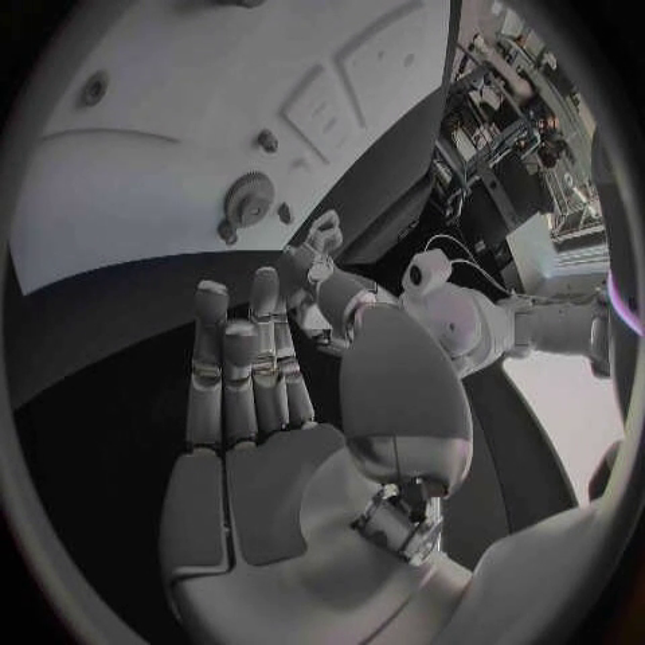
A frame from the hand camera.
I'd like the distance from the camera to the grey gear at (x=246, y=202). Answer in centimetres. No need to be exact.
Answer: about 17 centimetres
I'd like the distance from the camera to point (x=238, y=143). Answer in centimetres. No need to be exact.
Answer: about 12 centimetres
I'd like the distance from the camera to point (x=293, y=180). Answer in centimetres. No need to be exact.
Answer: about 21 centimetres
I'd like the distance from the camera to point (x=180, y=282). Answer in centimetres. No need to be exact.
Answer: about 21 centimetres
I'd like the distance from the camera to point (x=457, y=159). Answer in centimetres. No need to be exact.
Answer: about 62 centimetres
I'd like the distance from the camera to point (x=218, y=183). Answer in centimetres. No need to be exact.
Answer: about 14 centimetres
